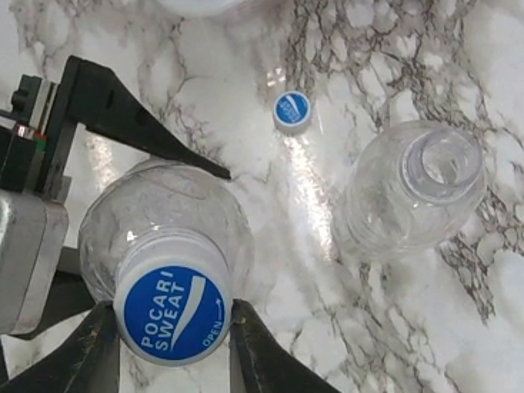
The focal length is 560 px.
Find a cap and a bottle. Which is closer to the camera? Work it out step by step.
Cap: pixel (174, 300), depth ≈ 12.9 cm
Bottle: pixel (416, 182), depth ≈ 23.6 cm
Compare the depths: 12.9 < 23.6
Closer: cap
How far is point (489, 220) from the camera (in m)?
0.413
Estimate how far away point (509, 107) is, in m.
0.418
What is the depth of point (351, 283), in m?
0.426
